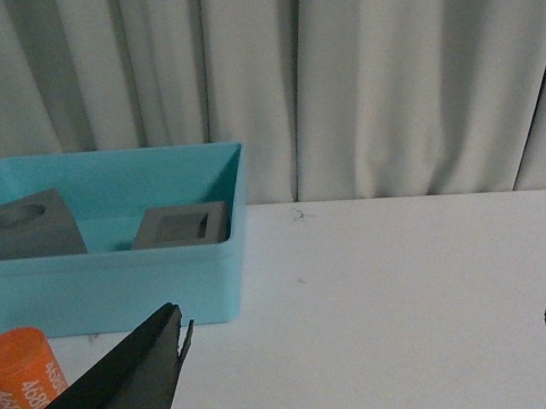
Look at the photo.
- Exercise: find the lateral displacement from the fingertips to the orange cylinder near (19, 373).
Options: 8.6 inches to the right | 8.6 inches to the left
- 8.6 inches to the left
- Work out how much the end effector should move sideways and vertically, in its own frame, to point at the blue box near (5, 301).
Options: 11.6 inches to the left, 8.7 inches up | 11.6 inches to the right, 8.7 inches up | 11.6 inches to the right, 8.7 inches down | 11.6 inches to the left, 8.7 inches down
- 11.6 inches to the left, 8.7 inches down
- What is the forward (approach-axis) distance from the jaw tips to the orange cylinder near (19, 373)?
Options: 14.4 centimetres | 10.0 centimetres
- 14.4 centimetres
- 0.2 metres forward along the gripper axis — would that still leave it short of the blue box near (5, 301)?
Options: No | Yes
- Yes
